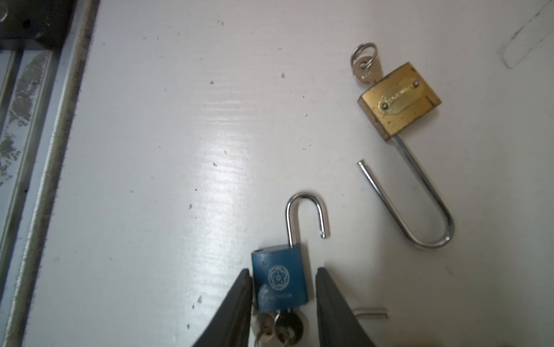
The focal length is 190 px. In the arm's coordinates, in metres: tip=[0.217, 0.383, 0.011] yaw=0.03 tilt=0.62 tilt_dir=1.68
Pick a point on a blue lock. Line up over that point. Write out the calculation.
Blue lock: at (280, 279)
Where the gripper would land: (282, 279)
Gap right in the picture ≈ -0.001 m
Gap up in the picture ≈ 0.002 m
Picture right, in the arm's axes = (cos(yaw), sin(yaw)) = (cos(0.03), sin(0.03)) = (1.000, 0.030)
Picture up, in the arm's axes = (-sin(yaw), cos(yaw)) = (-0.030, 1.000)
Move = gap right × picture right + gap up × picture up = -0.001 × (1.000, 0.030) + 0.002 × (-0.030, 1.000) = (-0.001, 0.002) m
Target = tip + move = (0.217, 0.383) + (-0.001, 0.002) = (0.216, 0.385) m
Distance to move = √((-0.001)² + 0.002²) = 0.002 m
Lined up before the move (within 0.02 m)? 0.002 < 0.02, so yes
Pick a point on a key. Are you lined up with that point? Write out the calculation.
Key: at (364, 64)
Where the gripper would land: (282, 279)
Gap right in the picture ≈ 0.046 m
Gap up in the picture ≈ 0.106 m
Picture right, in the arm's axes = (cos(yaw), sin(yaw)) = (cos(0.03), sin(0.03)) = (1.000, 0.030)
Picture up, in the arm's axes = (-sin(yaw), cos(yaw)) = (-0.030, 1.000)
Move = gap right × picture right + gap up × picture up = 0.046 × (1.000, 0.030) + 0.106 × (-0.030, 1.000) = (0.043, 0.107) m
Target = tip + move = (0.217, 0.383) + (0.043, 0.107) = (0.260, 0.490) m
Distance to move = √(0.043² + 0.107²) = 0.115 m
Lined up (within 0.02 m)? 0.115 ≥ 0.02, so no
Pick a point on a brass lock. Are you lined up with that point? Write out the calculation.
Brass lock: at (399, 100)
Where the gripper would land: (282, 279)
Gap right in the picture ≈ 0.058 m
Gap up in the picture ≈ 0.081 m
Picture right, in the arm's axes = (cos(yaw), sin(yaw)) = (cos(0.03), sin(0.03)) = (1.000, 0.030)
Picture up, in the arm's axes = (-sin(yaw), cos(yaw)) = (-0.030, 1.000)
Move = gap right × picture right + gap up × picture up = 0.058 × (1.000, 0.030) + 0.081 × (-0.030, 1.000) = (0.056, 0.083) m
Target = tip + move = (0.217, 0.383) + (0.056, 0.083) = (0.273, 0.466) m
Distance to move = √(0.056² + 0.083²) = 0.100 m
Lined up (within 0.02 m)? 0.100 ≥ 0.02, so no
